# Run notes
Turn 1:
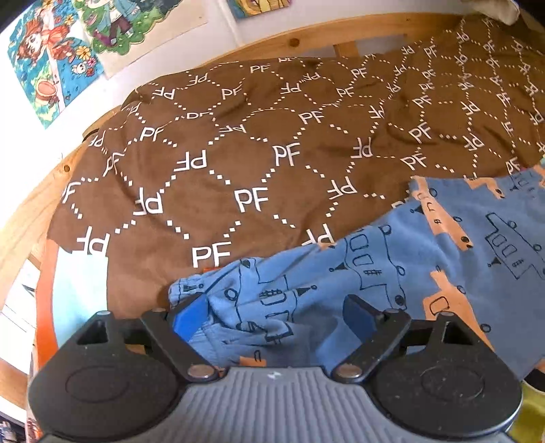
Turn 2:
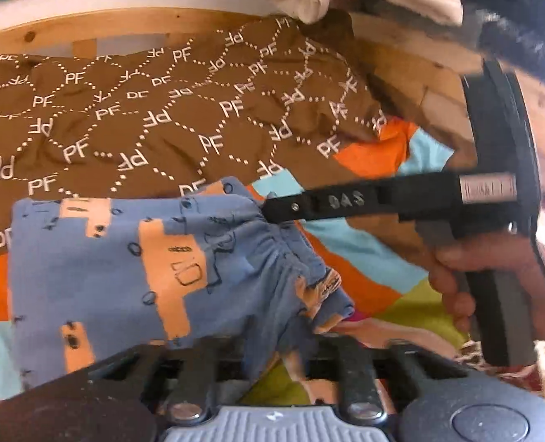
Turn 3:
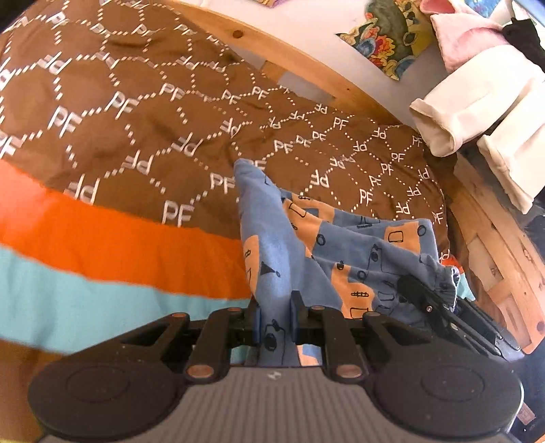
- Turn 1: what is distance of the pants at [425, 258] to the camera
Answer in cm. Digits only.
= 19.2
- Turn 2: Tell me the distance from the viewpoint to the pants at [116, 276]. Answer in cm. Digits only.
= 16.6
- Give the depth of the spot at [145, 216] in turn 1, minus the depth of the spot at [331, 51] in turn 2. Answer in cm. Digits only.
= -24.6
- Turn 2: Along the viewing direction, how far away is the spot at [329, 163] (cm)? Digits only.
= 37.4
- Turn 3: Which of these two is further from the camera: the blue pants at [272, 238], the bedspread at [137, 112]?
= bedspread
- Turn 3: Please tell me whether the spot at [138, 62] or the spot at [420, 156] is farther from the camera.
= spot at [420, 156]
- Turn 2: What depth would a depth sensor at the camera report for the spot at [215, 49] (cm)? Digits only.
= 47.8
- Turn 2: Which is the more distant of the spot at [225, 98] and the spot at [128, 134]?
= spot at [225, 98]
